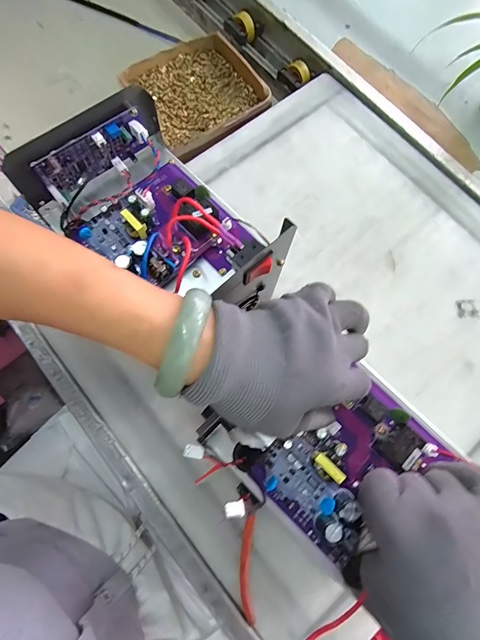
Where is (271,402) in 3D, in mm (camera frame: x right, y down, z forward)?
(19, 51, 220)

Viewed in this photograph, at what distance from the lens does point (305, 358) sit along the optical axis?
22.4cm

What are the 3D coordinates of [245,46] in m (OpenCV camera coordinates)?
(0.009, -0.494, 0.648)

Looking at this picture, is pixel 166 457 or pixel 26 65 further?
pixel 26 65

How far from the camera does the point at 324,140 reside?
0.559m

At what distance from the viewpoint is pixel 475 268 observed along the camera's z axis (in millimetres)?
501

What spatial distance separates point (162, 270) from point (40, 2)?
2.312 feet

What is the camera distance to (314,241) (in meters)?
0.506

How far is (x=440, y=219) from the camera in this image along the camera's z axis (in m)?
0.521

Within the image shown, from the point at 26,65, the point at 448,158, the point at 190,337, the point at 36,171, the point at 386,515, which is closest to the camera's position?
the point at 190,337

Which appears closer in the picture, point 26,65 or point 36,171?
point 36,171

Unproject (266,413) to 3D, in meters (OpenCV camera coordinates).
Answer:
(0.017, 0.058, 0.223)

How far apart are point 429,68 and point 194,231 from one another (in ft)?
1.629

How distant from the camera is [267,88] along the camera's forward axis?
59.9 cm

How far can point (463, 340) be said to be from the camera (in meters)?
0.479

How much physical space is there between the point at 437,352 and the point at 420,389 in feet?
0.188

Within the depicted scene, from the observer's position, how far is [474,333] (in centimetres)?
48.2

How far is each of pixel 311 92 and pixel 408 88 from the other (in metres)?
0.159

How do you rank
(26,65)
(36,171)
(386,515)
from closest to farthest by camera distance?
(386,515)
(36,171)
(26,65)

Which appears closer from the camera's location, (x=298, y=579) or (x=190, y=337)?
(x=190, y=337)

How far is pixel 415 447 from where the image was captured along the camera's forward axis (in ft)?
0.917

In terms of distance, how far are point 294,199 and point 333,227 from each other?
0.071m

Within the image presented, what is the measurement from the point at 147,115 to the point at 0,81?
23.52 inches
